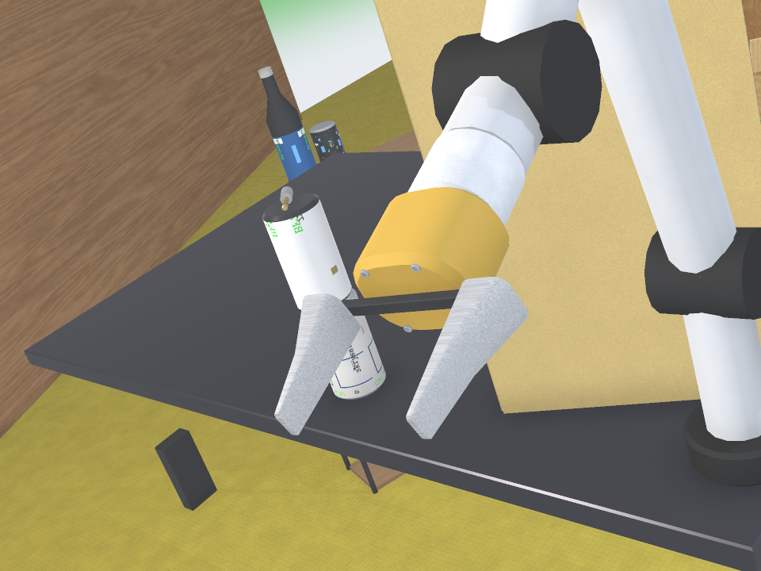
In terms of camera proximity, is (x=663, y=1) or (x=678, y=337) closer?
(x=663, y=1)

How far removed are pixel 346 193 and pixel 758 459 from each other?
1.132 meters

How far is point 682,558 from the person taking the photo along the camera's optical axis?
1997 millimetres

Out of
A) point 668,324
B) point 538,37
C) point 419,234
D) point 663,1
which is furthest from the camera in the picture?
point 668,324

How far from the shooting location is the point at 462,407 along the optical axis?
1061 mm

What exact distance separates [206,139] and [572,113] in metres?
4.729

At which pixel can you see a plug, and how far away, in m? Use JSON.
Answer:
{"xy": [286, 197], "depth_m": 1.065}

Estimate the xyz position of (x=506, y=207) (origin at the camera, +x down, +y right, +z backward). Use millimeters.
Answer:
(-43, 70, -537)

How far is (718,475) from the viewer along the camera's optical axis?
824mm

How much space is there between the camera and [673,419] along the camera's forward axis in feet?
3.049

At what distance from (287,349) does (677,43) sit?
0.779 m

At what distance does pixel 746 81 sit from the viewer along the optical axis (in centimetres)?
78.3

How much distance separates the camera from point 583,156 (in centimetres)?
85.7

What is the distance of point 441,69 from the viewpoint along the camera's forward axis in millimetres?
603

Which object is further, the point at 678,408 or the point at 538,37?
the point at 678,408

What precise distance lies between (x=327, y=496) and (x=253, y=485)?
0.876 feet

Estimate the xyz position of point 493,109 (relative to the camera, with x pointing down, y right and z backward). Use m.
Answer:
(-0.101, 0.064, -0.557)

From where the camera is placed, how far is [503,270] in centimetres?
93.9
